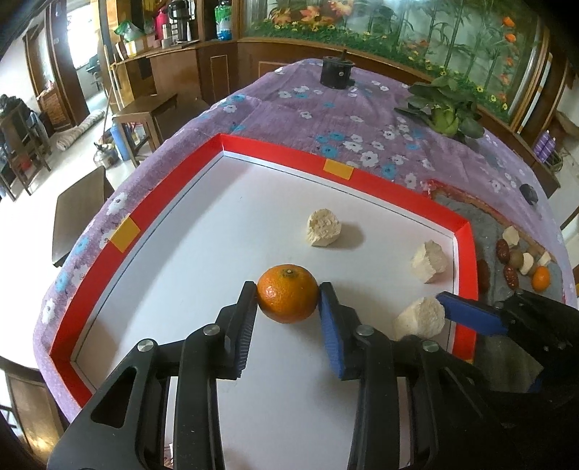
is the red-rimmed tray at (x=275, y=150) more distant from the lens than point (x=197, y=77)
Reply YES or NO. NO
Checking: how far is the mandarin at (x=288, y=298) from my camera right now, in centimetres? about 10.4 cm
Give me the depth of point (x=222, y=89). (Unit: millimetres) about 1146 mm
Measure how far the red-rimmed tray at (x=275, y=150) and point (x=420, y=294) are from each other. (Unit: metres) about 0.173 m
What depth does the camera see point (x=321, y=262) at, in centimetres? about 15.4 cm
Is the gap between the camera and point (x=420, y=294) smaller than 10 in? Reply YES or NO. YES
